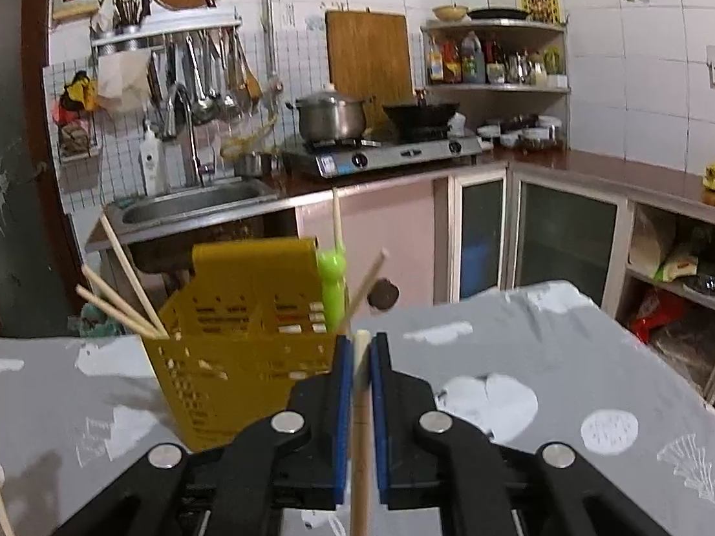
In camera depth, does carrying the pot near (x=330, y=115) to the yellow basket near (x=214, y=343) take it farther from the lens or closer to the lens? Format: JSON -> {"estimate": "closer"}
Is the pot near (x=330, y=115) narrow enough for a 49 centimeters grip? Format: JSON -> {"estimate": true}
If the robot picked up the yellow basket near (x=214, y=343) and carried it over to the pot near (x=330, y=115), would it move up or down in the image? Format: JSON -> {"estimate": "up"}
